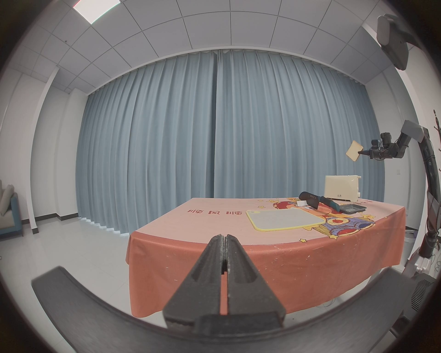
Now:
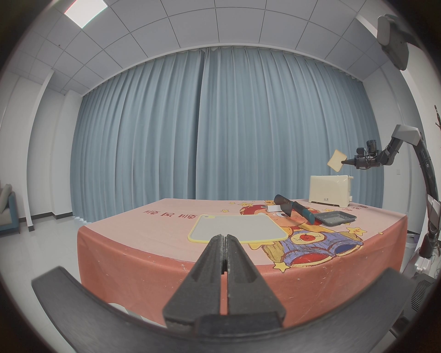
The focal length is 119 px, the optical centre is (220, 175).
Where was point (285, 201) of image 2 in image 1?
[312, 197]
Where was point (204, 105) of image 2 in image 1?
[220, 107]
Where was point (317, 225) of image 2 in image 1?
[340, 213]
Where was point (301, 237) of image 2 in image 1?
[333, 221]
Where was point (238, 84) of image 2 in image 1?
[251, 88]
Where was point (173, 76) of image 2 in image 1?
[186, 76]
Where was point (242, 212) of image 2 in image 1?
[276, 207]
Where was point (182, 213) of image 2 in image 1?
[227, 211]
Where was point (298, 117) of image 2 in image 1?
[307, 121]
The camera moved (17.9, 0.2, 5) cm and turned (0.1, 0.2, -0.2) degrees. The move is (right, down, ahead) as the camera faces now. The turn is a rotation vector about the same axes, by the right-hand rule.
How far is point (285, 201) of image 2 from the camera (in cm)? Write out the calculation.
Same point in image 1: (312, 197)
Lens distortion: too large to triangulate
Depth ≈ 42.6 cm
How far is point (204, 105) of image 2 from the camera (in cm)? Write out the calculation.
Same point in image 1: (220, 107)
Lens distortion: too large to triangulate
Depth ≈ 122.8 cm
